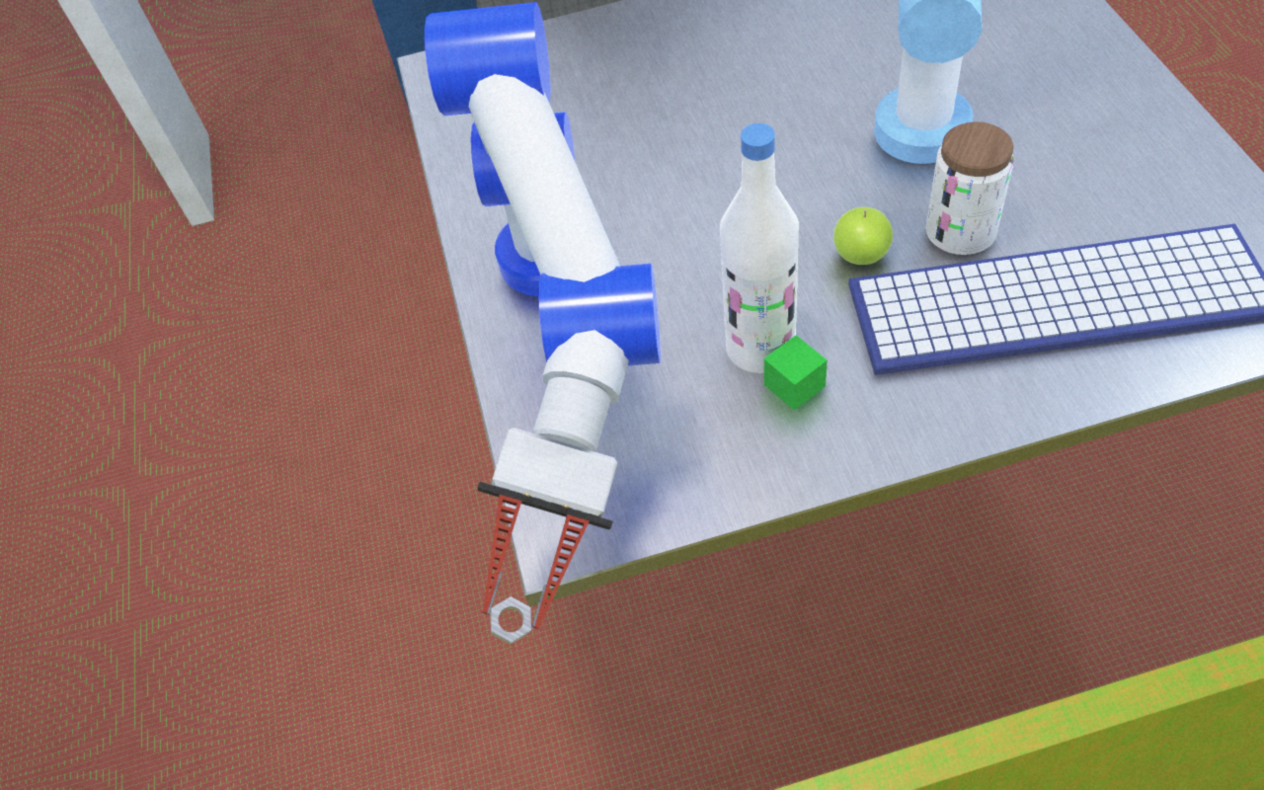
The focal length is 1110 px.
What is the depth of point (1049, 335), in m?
1.173
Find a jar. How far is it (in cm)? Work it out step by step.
Pixel: (970, 188)
Opposite edges: (959, 254), (981, 122)
Span in the image = √((981 − 959)² + (254 − 122)²) = 134 px
Actual span ≈ 14.7 cm
Depth = focal length × actual span / span in the image = 1110 × 14.7 / 134 = 121.8 cm
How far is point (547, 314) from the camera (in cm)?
96.2
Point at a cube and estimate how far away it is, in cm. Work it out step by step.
Pixel: (795, 372)
Opposite edges: (770, 390), (819, 353)
Span in the image = √((819 − 770)² + (390 − 353)²) = 61 px
Actual span ≈ 6.4 cm
Depth = focal length × actual span / span in the image = 1110 × 6.4 / 61 = 116.5 cm
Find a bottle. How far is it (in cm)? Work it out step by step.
Pixel: (758, 258)
Opposite edges: (721, 248), (797, 248)
Span in the image = 797 − 721 = 76 px
Actual span ≈ 7.2 cm
Depth = focal length × actual span / span in the image = 1110 × 7.2 / 76 = 105.2 cm
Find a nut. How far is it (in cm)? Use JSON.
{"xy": [517, 606], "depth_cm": 90.4}
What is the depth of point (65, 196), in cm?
260.3
